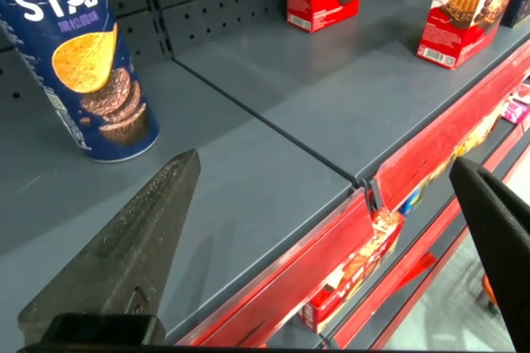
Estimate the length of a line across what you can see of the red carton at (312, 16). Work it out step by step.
Actual span: about 9.7 cm
Edge pixels: (287, 16), (352, 16)
Span in pixels = 352 - 287 = 65 px
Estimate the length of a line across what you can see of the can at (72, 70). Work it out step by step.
Actual span: about 6.6 cm
Edge pixels: (43, 89), (123, 38)
Span in pixels = sqrt((123 - 43)^2 + (89 - 38)^2) = 95 px
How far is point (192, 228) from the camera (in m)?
0.23
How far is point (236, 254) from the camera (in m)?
0.22
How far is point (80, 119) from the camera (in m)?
0.25
